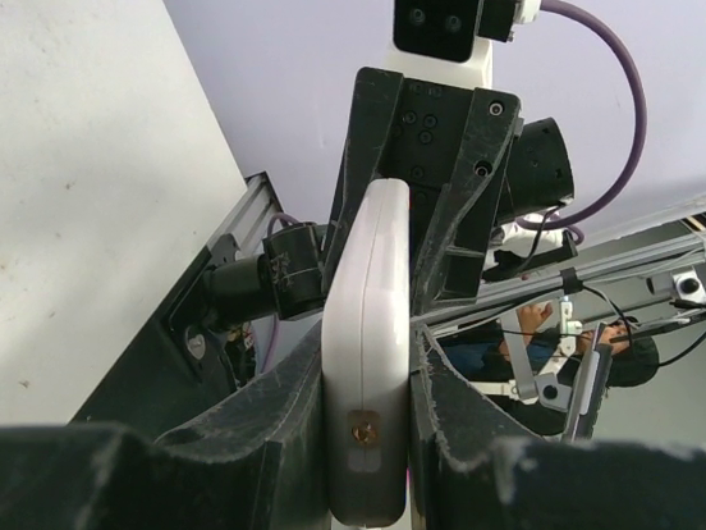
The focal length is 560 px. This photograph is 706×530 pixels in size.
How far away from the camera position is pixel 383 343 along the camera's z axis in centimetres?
9.9

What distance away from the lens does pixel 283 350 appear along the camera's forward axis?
28.12 inches

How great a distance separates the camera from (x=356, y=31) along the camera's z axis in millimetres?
733

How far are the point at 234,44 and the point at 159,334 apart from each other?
449mm

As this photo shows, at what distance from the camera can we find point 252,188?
77.2 centimetres

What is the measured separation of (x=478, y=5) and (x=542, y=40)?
1.837 ft

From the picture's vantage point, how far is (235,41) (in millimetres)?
746

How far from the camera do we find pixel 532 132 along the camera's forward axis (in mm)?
336

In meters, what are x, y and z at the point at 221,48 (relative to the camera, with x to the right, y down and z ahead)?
(-0.173, -0.289, 0.751)

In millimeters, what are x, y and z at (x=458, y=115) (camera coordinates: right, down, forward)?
(52, -73, 269)

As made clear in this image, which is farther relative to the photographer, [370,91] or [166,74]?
[166,74]

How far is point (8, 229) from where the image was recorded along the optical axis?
34.9 cm

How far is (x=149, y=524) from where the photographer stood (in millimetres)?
33

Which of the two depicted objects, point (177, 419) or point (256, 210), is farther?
point (256, 210)

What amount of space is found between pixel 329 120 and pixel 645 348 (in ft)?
1.854

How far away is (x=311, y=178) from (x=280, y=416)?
2.515 ft

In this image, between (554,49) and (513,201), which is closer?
(513,201)

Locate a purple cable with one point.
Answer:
(640, 110)
